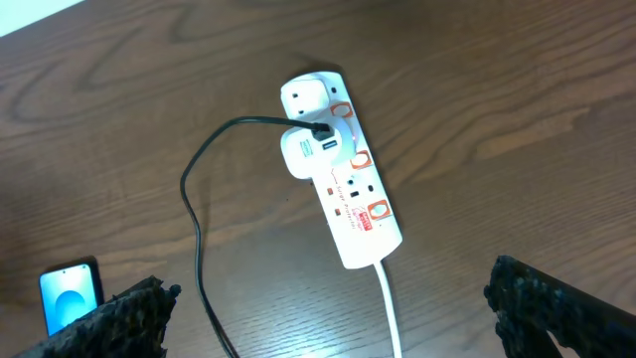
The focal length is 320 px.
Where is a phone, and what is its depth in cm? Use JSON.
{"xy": [72, 292], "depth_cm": 38.1}
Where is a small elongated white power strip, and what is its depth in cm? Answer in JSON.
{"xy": [328, 157], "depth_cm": 29.8}
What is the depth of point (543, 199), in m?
0.326
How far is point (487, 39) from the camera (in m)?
0.342
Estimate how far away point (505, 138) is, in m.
0.334
